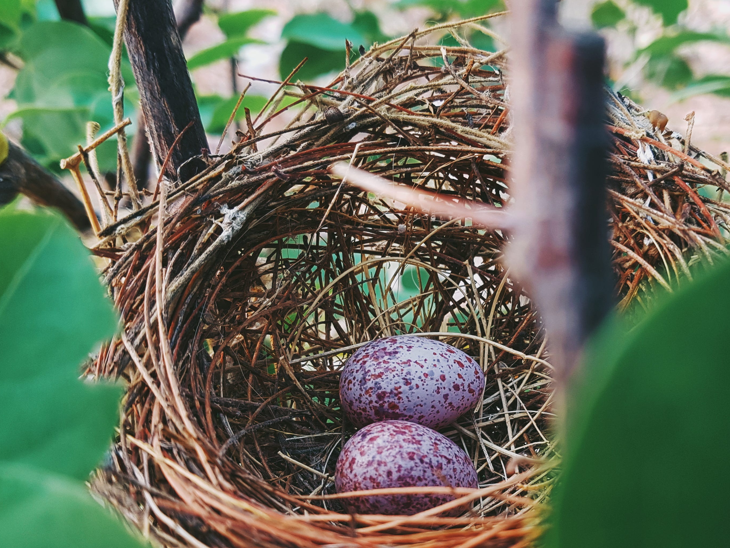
In three-dimensional space, how far apart are the speckled egg at [401, 467] and the pale purple egg at [409, 381] (centimeters)? Answer in a sentence.
Answer: The real-world distance between the speckled egg at [401, 467] and the pale purple egg at [409, 381] is approximately 1.9 cm.
What's the distance from my viewpoint to the pale purple egg at [409, 381] (centimeters)? Answer in a sentence.
Answer: The depth of the pale purple egg at [409, 381] is 13.3 cm.
How far from point [643, 537] is point [596, 452] (centimeters)? Answer in a sentence.
Answer: The vector from point [596, 452] to point [643, 537] has a length of 0.6 cm.
Is the gap between the camera and point [43, 539] smaller than 8.5 cm? (Y/N)
Answer: Y
What's the depth of point [596, 452] in this frame (centimeters)? Answer in a sentence.
Answer: The camera sees point [596, 452] at a depth of 4.4 cm.
